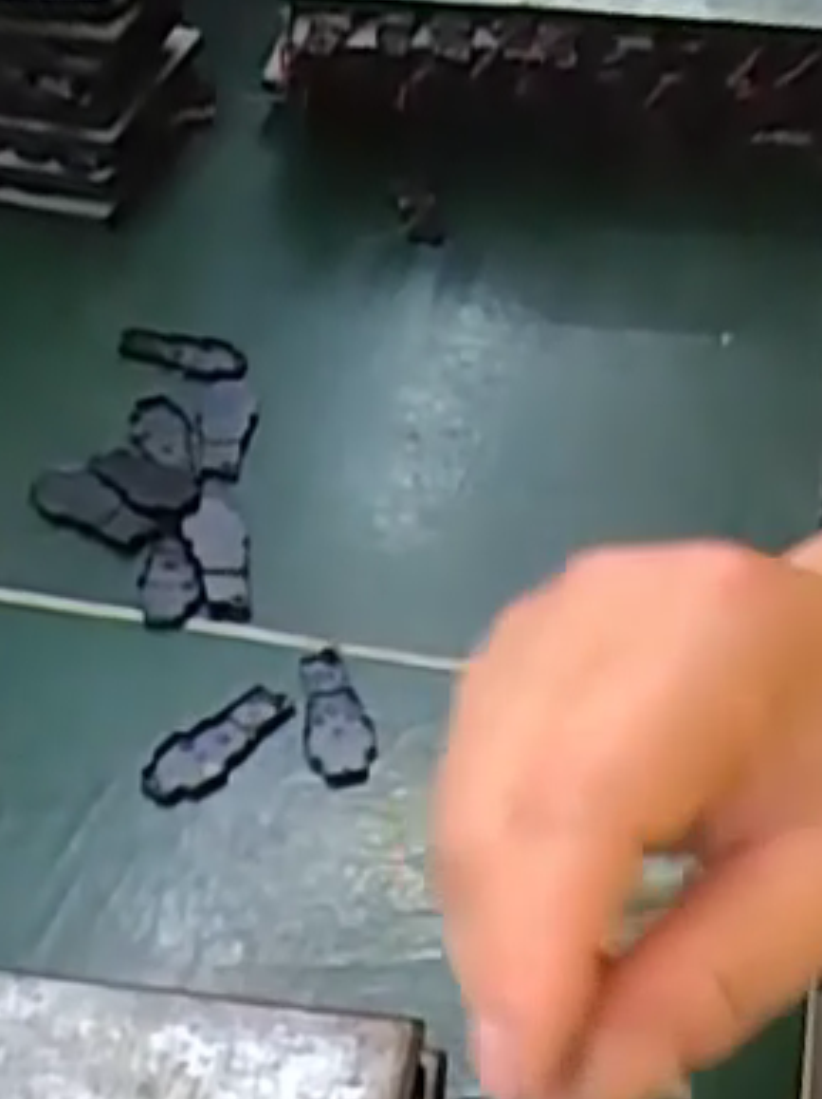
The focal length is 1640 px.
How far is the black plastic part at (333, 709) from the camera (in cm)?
38.9
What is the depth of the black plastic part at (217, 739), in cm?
38.2
